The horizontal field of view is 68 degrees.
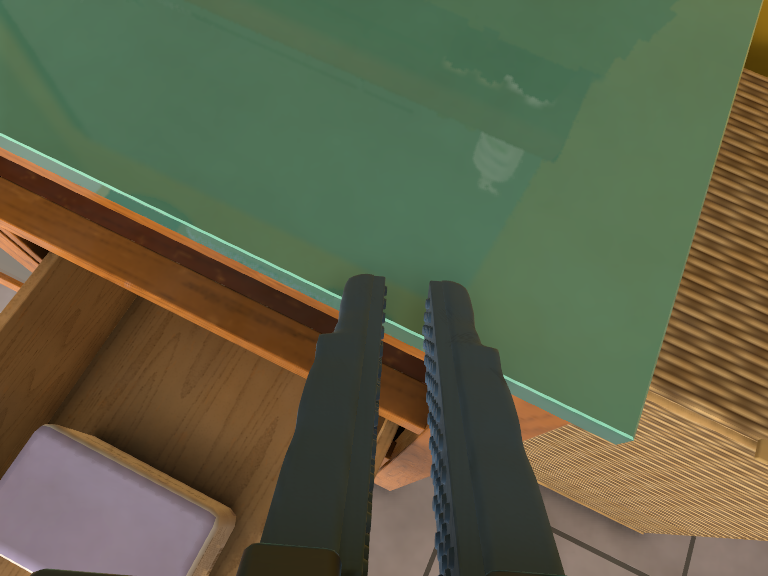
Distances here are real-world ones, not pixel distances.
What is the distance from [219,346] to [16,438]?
0.199 metres

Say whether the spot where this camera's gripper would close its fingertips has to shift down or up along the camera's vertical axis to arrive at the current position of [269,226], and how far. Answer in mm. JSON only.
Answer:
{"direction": "up", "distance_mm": 27}

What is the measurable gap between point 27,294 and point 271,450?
26.3cm

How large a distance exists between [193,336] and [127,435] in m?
0.116

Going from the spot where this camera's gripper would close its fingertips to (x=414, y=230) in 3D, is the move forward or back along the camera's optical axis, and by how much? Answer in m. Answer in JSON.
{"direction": "forward", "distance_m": 0.042}

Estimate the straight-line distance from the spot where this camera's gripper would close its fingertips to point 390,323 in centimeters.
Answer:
3.1

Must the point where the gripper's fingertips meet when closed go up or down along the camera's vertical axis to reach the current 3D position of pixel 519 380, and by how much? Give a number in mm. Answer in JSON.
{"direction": "down", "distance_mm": 26}

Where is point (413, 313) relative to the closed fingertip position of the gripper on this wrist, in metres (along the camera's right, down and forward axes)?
(0.004, 0.004, 0.030)

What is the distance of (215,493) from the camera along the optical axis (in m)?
0.559

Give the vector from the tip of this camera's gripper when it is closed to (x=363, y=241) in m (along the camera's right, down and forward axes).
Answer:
(-0.014, -0.021, 0.039)

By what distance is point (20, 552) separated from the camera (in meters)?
0.436

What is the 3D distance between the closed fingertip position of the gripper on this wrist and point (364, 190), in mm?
64

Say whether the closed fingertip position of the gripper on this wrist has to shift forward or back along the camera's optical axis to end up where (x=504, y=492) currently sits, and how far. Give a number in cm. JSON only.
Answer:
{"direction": "back", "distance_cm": 8.1}

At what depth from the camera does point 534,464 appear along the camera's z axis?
89.4cm

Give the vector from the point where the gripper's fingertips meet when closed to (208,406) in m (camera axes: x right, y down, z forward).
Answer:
(-0.186, 0.117, 0.420)

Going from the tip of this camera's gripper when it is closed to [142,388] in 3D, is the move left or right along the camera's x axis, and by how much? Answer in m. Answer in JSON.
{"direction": "left", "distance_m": 0.255}

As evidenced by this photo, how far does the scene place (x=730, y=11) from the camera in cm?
26.5

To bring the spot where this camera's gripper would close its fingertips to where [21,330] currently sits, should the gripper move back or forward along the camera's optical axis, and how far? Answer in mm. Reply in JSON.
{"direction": "forward", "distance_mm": 300}

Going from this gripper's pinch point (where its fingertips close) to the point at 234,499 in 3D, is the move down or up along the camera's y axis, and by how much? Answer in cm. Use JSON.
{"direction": "down", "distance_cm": 20.1}

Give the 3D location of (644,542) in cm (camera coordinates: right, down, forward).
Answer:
(44.7, 43.7, 98.4)
